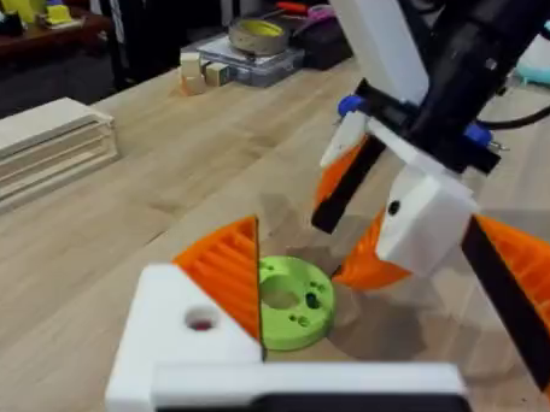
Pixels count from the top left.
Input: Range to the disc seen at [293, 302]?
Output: Maybe 14.6 in.
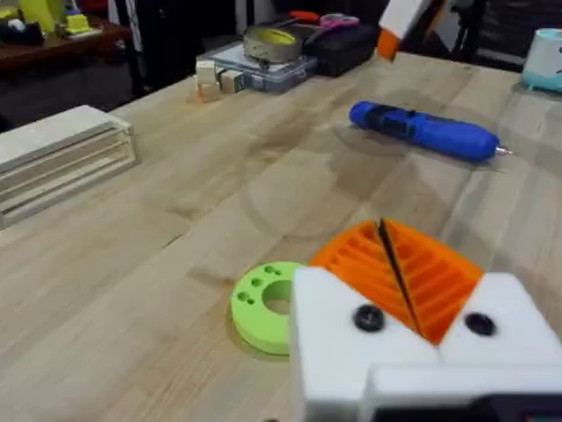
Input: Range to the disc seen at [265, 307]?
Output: Maybe 13.5 in.
